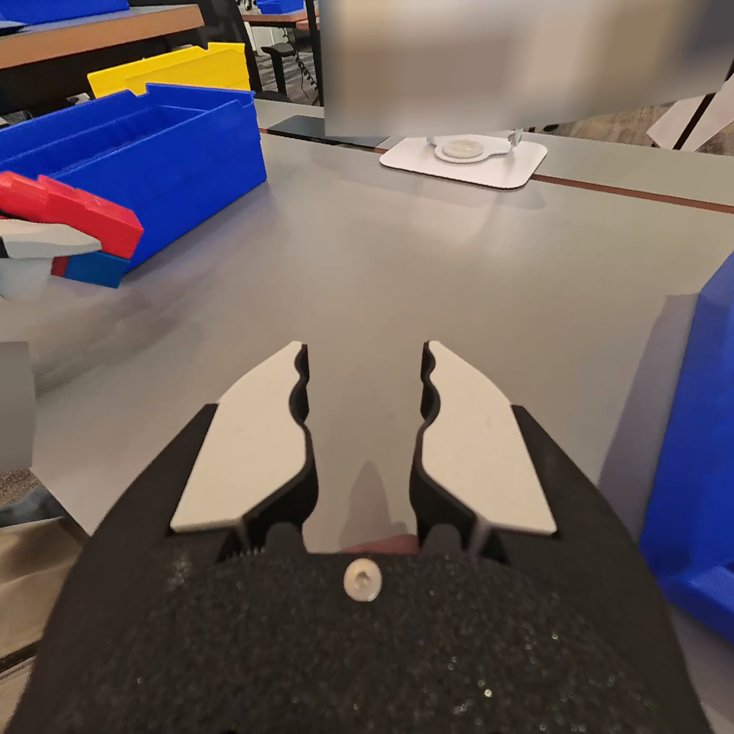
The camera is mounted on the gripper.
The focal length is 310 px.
<question>Checking: how far is the yellow bin seen at [171, 71] from my camera right now?</question>
<answer>21 inches</answer>
<question>From the camera's point of view, is the surface at [87, 388] more than 8 inches away?</question>
<answer>yep</answer>
<question>Does the gap between the lens and the table seen at [397, 258] exceed 6 inches?</question>
<answer>yep</answer>
<question>Distance from camera: which is greater, the surface at [105, 88] or the red block seen at [79, 214]?</question>
<answer>the surface at [105, 88]</answer>
<question>Which is nearer to us in this shot, the surface at [378, 432] or the surface at [190, 96]?</question>
<answer>the surface at [378, 432]</answer>
<question>How far does the surface at [657, 289] lie from the point of view of this shot?</question>
<answer>11 inches</answer>
